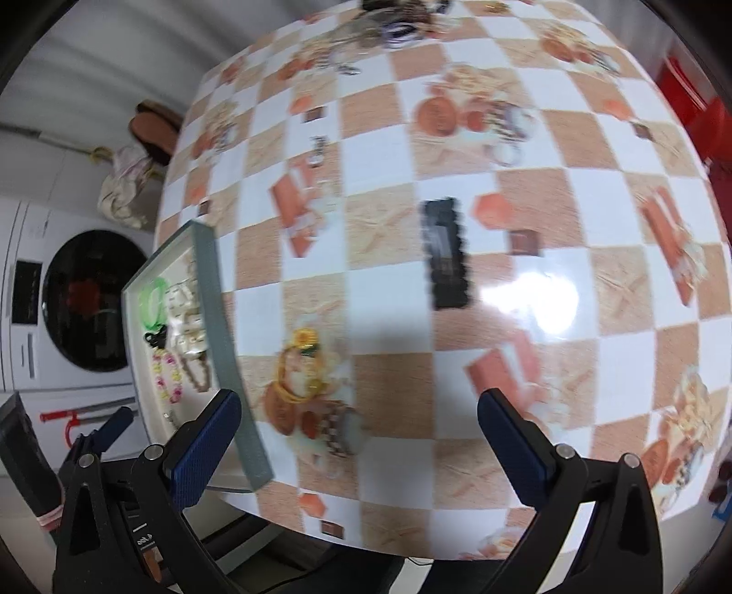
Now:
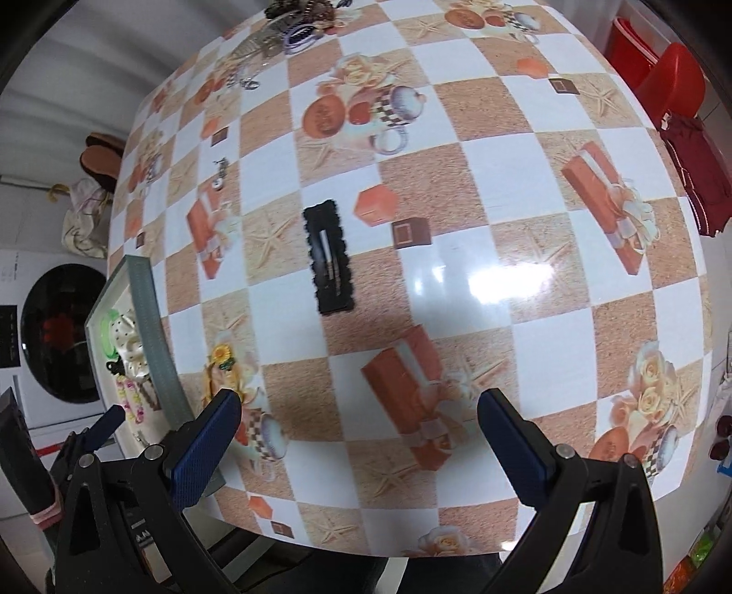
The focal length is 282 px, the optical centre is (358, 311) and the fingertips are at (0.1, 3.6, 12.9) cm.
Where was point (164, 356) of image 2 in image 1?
[221, 333]
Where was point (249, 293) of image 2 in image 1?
[348, 278]
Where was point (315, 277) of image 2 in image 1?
[432, 272]
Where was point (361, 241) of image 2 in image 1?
[477, 243]
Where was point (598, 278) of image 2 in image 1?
[661, 305]
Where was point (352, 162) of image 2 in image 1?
[469, 166]
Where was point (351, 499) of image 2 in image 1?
[423, 499]
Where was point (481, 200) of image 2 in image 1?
[581, 224]
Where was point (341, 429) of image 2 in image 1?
[433, 426]
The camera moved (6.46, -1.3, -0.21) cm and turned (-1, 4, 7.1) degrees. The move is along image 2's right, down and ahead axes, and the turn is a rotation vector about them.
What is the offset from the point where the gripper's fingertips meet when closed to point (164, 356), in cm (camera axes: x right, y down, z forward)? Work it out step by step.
Same point in image 1: (221, 333)
Lens distortion: too large to triangulate
Estimated depth ≈ 25.4 cm
Right of the camera ≈ -21.4 cm
Down from the camera ≈ 4.9 cm
Offset = (right, down, depth) - fingertips = (-21.4, 4.9, 25.4) - (0.1, 3.6, 12.9) = (-21.5, 1.3, 12.5) cm
Would closing now pinch that exact spot? no
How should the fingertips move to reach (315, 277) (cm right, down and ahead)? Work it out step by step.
Same point in image 1: (432, 272)
Lens distortion: small
With the camera's turn undone = (432, 272) rotated by (1, -4, -7.1) degrees = (406, 260)
Shift in x = 406 - 315 = 91 px
Pixels from centre = 406 - 358 = 48 px
Depth = (focal length * move right - pixels from centre * move ahead) / shift = (282 * 6.46 - 48 * (-0.21)) / 91 = (1821.72 - (-10.08)) / 91 = 1831.8 / 91 = 20.1 cm
Right of the camera = (x - centre x) * depth / focal length = (315 - 358) * 20.1 / 282 = -3.1 cm
Down from the camera = (y - centre y) * depth / focal length = (277 - 311) * 20.1 / 282 = -2.4 cm
Offset = (right, down, depth) - fingertips = (-3.1, -2.4, 20.1) - (0.1, 3.6, 12.9) = (-3.2, -6.0, 7.2) cm
Would closing now pinch that exact spot? no
